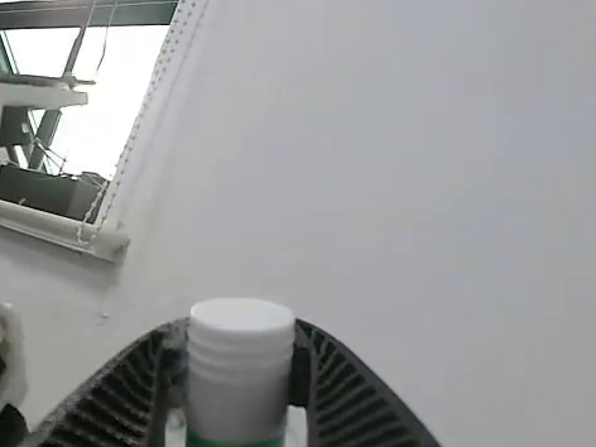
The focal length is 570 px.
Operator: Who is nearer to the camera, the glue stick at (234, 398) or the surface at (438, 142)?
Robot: the glue stick at (234, 398)
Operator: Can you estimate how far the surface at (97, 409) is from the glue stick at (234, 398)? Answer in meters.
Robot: 0.028 m
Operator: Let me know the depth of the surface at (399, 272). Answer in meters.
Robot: 0.445 m
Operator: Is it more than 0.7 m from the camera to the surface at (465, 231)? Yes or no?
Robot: no
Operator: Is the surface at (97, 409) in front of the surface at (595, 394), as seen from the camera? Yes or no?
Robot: yes
